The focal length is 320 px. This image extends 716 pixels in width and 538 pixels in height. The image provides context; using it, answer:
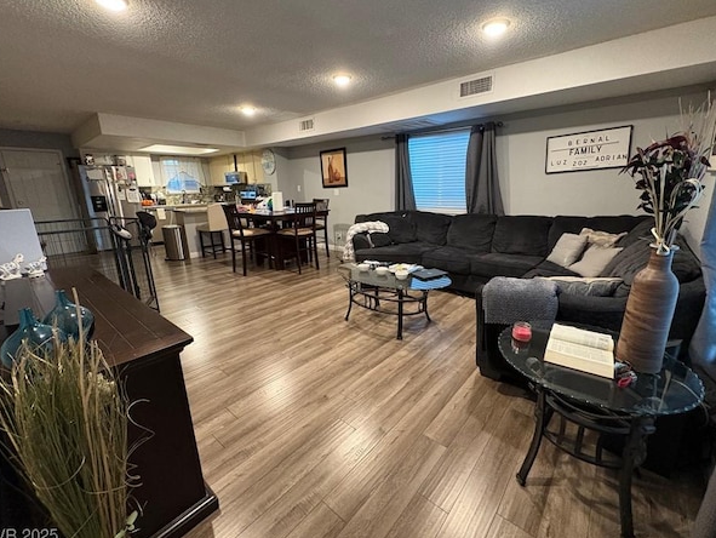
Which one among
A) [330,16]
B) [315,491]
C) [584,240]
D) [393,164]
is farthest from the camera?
[393,164]

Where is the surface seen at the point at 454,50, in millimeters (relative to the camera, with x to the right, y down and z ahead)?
(835, -1877, 2656)

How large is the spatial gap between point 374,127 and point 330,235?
2.56m

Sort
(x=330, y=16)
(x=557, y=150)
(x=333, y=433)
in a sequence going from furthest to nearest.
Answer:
(x=557, y=150) → (x=330, y=16) → (x=333, y=433)

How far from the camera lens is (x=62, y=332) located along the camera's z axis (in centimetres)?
98

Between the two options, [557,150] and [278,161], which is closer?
[557,150]

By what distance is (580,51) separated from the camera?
2634 mm

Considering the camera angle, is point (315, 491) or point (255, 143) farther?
point (255, 143)

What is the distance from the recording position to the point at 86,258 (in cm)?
583

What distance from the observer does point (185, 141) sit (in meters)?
5.28

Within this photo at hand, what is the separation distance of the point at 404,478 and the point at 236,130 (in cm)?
631

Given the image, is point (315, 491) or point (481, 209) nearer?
point (315, 491)

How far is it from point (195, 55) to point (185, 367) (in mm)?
2513

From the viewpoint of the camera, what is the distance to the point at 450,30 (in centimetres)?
231

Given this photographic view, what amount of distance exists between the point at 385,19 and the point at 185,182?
24.2 feet

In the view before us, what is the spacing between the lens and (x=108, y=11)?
200cm

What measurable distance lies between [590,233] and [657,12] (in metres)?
1.73

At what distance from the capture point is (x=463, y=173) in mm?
4518

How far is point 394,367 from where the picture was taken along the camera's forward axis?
7.59ft

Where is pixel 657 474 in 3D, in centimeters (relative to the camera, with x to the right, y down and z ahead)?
(133, 91, 139)

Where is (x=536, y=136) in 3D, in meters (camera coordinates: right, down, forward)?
(2.18, -1.62, 3.77)

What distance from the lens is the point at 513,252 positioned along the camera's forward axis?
144 inches

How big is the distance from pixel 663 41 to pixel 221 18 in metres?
3.22
